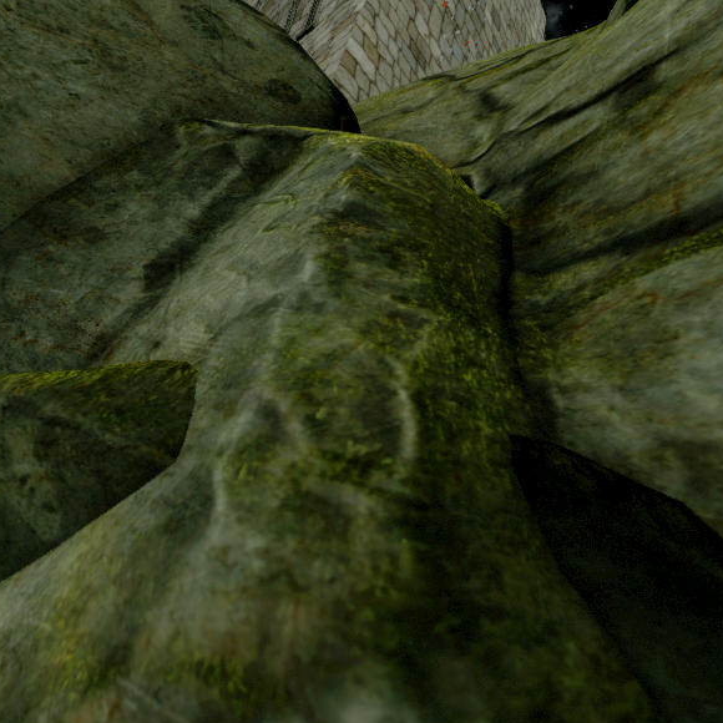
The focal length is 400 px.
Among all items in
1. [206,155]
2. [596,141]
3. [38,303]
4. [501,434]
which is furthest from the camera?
[206,155]

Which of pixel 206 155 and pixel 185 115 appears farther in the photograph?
pixel 185 115

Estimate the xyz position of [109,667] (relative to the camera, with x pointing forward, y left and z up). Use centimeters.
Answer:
(42, 26, -31)

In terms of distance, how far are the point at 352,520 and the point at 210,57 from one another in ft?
6.32

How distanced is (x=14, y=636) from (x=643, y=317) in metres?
1.04

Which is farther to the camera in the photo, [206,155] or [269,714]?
[206,155]

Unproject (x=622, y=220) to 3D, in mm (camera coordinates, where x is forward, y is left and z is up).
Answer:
(893, -598, 325)

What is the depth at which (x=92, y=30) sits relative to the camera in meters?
1.45

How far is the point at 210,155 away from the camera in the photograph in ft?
4.48

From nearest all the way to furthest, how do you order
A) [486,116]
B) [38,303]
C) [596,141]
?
1. [596,141]
2. [38,303]
3. [486,116]

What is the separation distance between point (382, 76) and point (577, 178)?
5781mm

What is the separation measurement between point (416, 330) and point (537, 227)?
31.5 inches

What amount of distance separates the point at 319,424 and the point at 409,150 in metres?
0.97

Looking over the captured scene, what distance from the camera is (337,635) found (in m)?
0.34

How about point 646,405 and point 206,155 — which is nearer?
point 646,405

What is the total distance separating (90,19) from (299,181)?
1158 mm

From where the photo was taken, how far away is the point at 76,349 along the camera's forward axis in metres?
1.16

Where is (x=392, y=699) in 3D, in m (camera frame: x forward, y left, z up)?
(0.31, -0.02, -0.26)

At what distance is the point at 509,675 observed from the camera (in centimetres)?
34

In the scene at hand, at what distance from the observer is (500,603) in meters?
0.37

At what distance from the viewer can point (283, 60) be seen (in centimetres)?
169

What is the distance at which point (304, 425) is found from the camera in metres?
0.50

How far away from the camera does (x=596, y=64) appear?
4.20 ft
